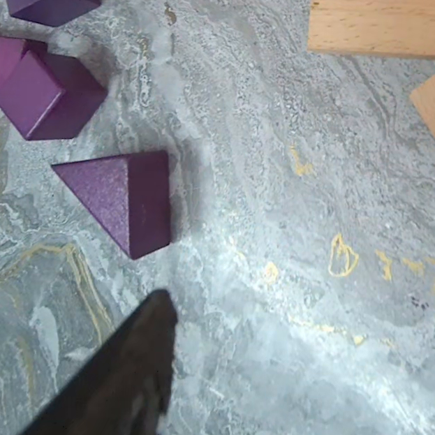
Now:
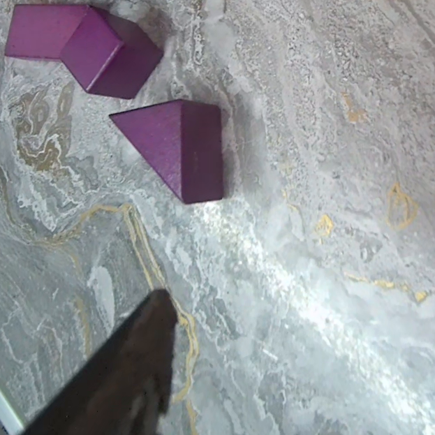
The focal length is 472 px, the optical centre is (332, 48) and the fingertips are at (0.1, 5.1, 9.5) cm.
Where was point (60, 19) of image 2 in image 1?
out of view
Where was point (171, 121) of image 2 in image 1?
[118, 175]
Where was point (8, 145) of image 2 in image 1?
out of view
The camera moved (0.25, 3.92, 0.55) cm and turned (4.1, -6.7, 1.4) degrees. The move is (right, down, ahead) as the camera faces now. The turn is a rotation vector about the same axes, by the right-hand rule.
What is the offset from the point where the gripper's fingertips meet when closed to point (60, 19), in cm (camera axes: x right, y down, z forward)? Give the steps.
In image 1: out of view, so can't triangulate
Depth ≈ 25.9 cm
Right of the camera = (x − centre x) × depth ÷ focal length = (60 − 332) × 25.9 ÷ 472 = -14.9 cm
Down from the camera = (y − centre y) × depth ÷ focal length = (19 − 48) × 25.9 ÷ 472 = -1.6 cm
From the fingertips = (right, down, depth) − fingertips = (-14.9, -1.6, 25.9) − (0.1, 5.1, 9.5) = (-15.0, -6.7, 16.4) cm
Between the fingers? no
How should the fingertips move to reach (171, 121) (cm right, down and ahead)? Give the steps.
In image 1: (118, 175)
Lens distortion: small
Without the rotation = (118, 175) rotated by (-4.1, 6.7, -1.4) degrees = (181, 210)
Disparity in y = 210 − 121 = 89 px
Pixels from centre = 210 − 48 = 162 px
Depth = (focal length × move down − pixels from centre × move ahead) ÷ disparity = (472 × 3.92 − 162 × 0.55) ÷ 89 = (1850.24 − 89.1) ÷ 89 = 1761.14 ÷ 89 = 19.8 cm
Right of the camera ≈ -6.8 cm
Down from the camera ≈ 2.9 cm
From the fingertips = (right, down, depth) − fingertips = (-6.8, 2.9, 19.8) − (0.1, 5.1, 9.5) = (-6.9, -2.2, 10.3) cm
Between the fingers? no
